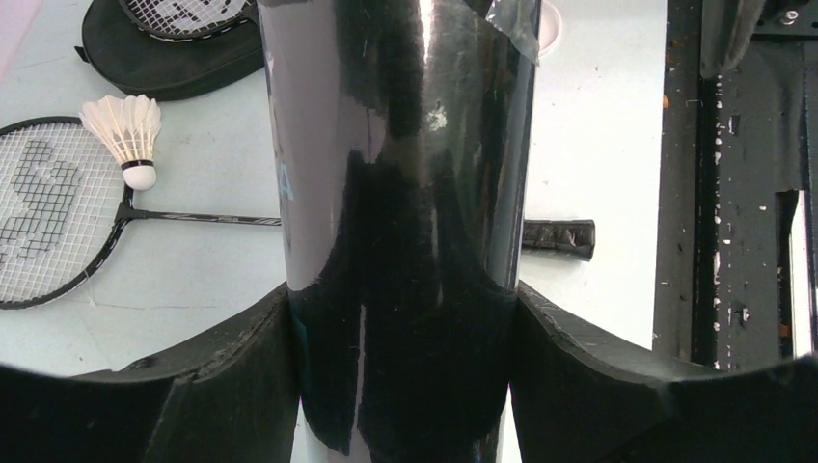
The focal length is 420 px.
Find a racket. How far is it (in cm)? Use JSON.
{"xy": [177, 19], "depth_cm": 44.1}
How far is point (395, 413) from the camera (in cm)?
10.0
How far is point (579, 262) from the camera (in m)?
0.321
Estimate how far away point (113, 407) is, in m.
0.048
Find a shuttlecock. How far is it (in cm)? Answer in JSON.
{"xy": [123, 122], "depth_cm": 37.3}
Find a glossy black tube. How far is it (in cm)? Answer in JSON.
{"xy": [401, 81], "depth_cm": 7.4}
